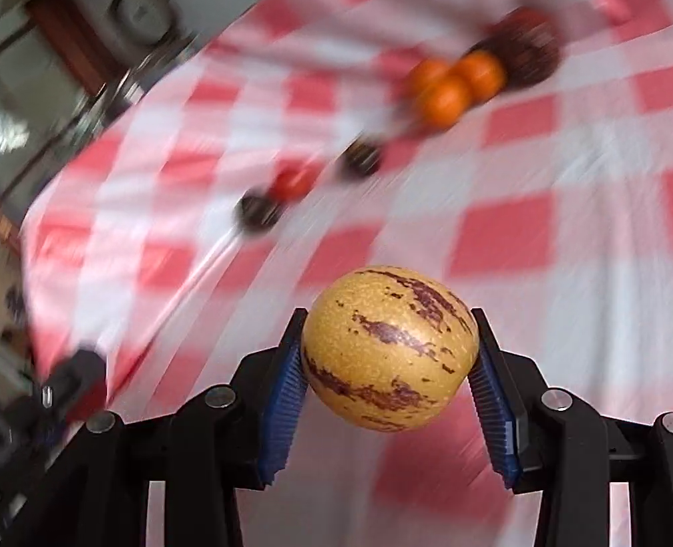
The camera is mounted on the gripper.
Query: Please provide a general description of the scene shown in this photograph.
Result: A black gripper with blue pads holds a yellow fruit with purple streaks above a table. The table is covered with a red and white checked cloth, on which several orange, red and dark round items rest. The background is somewhat blurred.
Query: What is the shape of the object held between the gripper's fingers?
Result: The held object is rounded and slightly oval.
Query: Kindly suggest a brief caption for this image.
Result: Robotic gripper grasping a fruit
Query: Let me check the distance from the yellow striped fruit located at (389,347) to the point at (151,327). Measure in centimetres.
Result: I'd say 33.2 cm.
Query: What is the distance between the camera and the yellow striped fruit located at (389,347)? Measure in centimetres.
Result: It's about 9.1 cm away.
